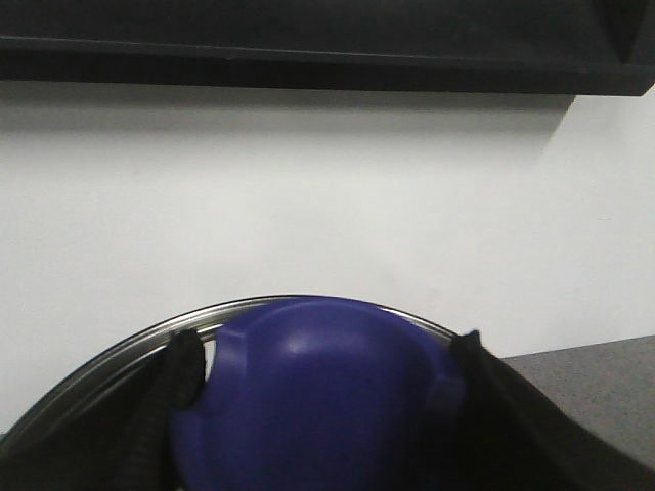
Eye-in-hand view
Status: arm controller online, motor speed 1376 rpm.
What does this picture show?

It shows a close-up of a dark blue rounded object between dark gripper fingers, with a round metallic rim behind it and a white wall beyond.

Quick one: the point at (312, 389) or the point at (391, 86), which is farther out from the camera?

point at (391, 86)

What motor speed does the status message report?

The reported motor speed is 1376 rpm.

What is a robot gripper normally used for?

It is used for grasping and holding objects.

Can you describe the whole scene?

A blurry, deep blue object fills the lower middle of the view, with dark gripper fingers on either side and a curved, shiny rim behind it. A plain white wall stands in the background above a dark grey surface at the right. A black horizontal structure runs across the top.

